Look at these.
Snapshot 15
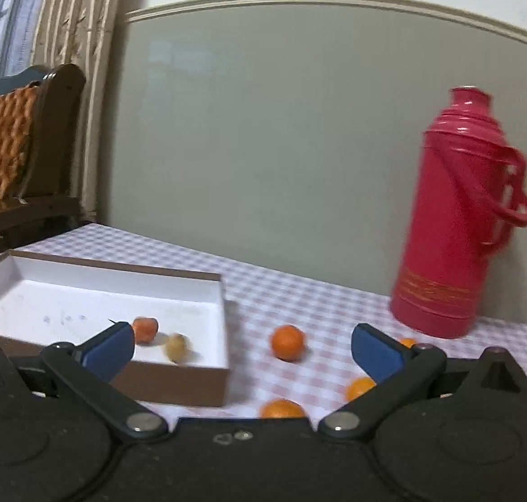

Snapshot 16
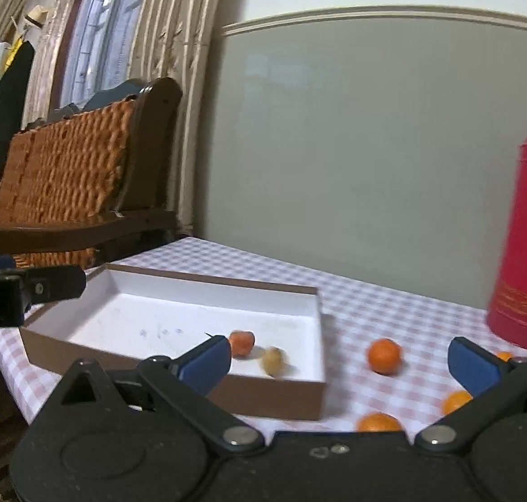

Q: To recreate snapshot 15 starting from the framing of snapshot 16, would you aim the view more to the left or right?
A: Right
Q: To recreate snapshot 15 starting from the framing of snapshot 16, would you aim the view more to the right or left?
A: Right
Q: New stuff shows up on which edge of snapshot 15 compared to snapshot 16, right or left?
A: Right
